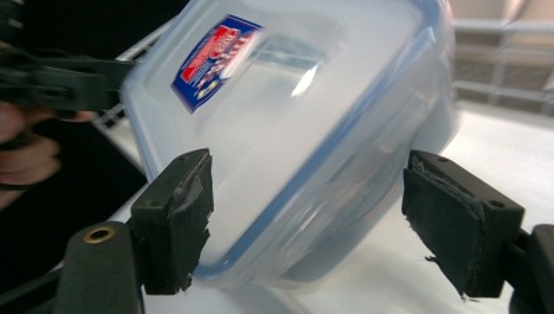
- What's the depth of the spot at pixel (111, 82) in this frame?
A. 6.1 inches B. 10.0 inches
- B
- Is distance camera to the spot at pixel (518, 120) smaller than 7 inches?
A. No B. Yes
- A
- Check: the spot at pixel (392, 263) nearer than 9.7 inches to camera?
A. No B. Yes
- A
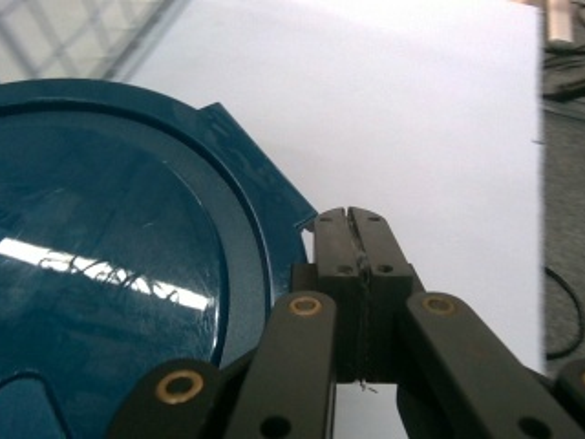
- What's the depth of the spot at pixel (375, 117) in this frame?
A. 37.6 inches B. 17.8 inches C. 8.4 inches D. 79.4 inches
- C
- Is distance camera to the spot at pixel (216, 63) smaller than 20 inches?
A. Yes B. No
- A
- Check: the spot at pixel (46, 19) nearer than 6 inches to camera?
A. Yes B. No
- B
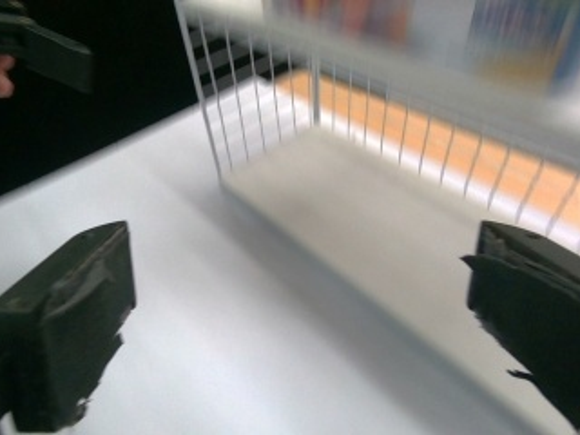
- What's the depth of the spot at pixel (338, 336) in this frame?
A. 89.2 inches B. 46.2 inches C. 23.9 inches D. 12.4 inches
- D
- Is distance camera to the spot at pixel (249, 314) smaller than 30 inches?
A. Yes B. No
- A
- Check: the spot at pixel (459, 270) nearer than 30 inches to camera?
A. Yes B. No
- A
